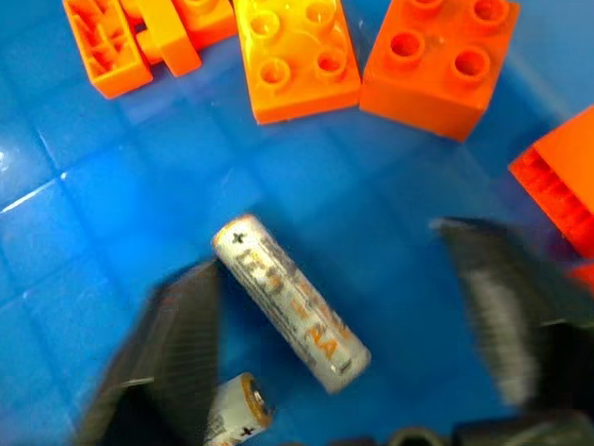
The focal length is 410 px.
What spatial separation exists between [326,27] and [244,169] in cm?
4.5

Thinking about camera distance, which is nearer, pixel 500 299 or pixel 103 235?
pixel 500 299

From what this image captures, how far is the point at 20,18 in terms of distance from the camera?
0.137 metres

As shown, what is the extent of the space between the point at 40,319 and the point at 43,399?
22 millimetres

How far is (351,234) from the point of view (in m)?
0.113

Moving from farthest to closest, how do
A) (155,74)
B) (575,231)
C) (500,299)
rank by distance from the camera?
1. (155,74)
2. (575,231)
3. (500,299)

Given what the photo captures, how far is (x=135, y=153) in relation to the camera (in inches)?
4.85

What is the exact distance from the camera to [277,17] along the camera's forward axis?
111 millimetres

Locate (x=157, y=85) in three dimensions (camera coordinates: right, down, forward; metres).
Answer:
(-0.044, -0.044, 0.127)

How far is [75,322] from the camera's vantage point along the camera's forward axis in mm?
112

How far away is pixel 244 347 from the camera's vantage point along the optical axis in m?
0.108

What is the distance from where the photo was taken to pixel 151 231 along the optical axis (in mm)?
118

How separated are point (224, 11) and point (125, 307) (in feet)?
0.298

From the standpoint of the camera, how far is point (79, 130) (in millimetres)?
126

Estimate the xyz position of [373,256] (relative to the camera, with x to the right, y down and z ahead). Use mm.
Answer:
(21, 9, 111)

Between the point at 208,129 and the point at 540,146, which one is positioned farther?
the point at 208,129

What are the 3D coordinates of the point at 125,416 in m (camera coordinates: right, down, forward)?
(-0.026, 0.030, 0.060)

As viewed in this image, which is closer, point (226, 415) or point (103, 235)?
point (226, 415)

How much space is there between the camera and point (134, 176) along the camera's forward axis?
122mm

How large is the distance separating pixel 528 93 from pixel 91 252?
0.442 feet

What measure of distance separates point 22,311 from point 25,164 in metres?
0.046

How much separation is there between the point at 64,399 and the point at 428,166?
0.392ft

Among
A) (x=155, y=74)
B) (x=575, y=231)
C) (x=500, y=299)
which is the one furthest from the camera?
(x=155, y=74)
